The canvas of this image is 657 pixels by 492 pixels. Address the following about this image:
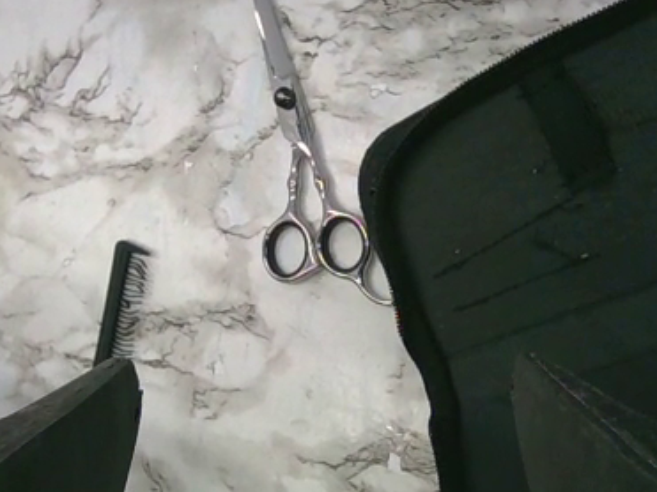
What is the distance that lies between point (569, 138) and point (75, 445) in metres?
0.179

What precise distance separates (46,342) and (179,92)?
0.153 meters

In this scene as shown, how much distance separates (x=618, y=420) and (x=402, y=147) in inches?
6.41

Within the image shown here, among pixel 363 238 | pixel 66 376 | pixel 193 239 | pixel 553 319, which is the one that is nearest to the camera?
pixel 553 319

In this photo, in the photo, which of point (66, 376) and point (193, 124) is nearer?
point (193, 124)

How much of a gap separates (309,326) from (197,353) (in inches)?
2.44

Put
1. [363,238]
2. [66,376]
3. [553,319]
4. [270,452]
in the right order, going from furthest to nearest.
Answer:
1. [66,376]
2. [270,452]
3. [363,238]
4. [553,319]

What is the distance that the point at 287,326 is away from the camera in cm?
29.4

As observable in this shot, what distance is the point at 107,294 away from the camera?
350 millimetres

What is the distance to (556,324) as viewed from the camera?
23.2 cm

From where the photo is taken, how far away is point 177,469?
32.1 cm

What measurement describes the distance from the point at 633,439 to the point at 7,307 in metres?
0.374

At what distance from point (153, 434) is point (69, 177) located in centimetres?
14.3

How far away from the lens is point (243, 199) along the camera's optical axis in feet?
1.023

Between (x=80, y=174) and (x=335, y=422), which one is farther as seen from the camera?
(x=80, y=174)

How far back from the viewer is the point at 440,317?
253 millimetres

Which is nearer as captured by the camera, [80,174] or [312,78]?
[312,78]

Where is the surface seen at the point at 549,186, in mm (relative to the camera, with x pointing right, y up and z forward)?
(74, 20, 231)

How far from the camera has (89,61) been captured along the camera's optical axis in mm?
370

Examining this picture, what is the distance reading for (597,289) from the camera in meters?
0.225

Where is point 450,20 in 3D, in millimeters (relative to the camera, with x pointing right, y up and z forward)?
(47, 86, 267)

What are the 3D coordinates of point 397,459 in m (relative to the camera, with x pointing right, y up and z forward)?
(0.027, -0.082, 0.264)

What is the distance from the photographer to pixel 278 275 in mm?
295
